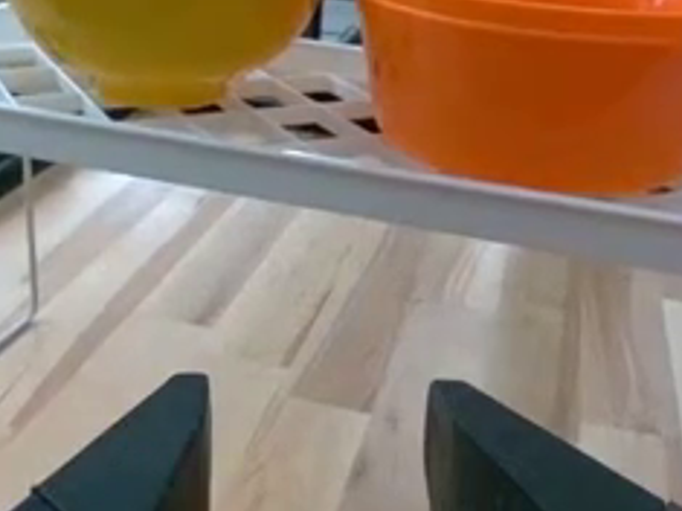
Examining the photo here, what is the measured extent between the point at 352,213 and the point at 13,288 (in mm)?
291

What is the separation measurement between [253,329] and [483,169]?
235mm

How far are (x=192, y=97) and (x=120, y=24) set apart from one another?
39 millimetres

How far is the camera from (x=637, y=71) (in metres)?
0.242

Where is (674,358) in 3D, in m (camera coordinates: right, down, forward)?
(0.167, 0.052, 0.492)

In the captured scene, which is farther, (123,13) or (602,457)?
(602,457)

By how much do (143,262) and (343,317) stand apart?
12.3cm

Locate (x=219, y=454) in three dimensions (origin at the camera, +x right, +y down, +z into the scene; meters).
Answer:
(-0.051, 0.082, 0.382)

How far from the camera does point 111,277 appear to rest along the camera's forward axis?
0.513m

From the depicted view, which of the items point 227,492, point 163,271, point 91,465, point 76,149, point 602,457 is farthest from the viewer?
point 163,271

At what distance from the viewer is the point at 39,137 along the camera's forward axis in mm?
277

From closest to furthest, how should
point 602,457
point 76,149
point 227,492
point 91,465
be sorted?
point 91,465 < point 76,149 < point 227,492 < point 602,457

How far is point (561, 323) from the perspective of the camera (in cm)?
51.3

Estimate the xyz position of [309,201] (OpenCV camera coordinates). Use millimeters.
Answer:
(-10, -15, 262)

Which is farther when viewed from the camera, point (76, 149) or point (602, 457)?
point (602, 457)

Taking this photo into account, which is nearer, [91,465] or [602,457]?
[91,465]

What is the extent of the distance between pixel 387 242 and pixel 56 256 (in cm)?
20.0

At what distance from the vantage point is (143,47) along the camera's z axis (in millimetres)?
289

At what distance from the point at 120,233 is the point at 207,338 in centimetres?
13.3

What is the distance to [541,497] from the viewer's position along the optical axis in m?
0.078

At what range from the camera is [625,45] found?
0.238 meters

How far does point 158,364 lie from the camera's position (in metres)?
0.439

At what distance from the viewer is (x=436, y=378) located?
1.484 feet
